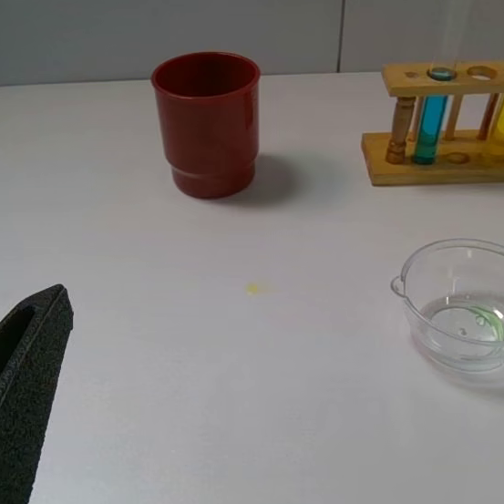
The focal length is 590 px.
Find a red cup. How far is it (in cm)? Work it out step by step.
Position in the image: (206, 81)
Endpoints: (205, 52), (205, 198)
Size in pixels = 198 - 52 = 146 px
Real size ≈ 11.6 cm
Distance = focal length * real size / size in pixels = 590 * 11.6 / 146 = 46.9 cm
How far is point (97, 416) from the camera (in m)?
0.34
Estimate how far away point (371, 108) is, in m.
0.57
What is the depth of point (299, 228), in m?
0.45
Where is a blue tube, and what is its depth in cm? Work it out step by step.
Position in the image: (437, 101)
Endpoints: (422, 163), (436, 95)
Size in pixels = sqrt((436 - 422)^2 + (163 - 95)^2) = 69 px
Real size ≈ 5.6 cm
Distance = focal length * real size / size in pixels = 590 * 5.6 / 69 = 47.9 cm
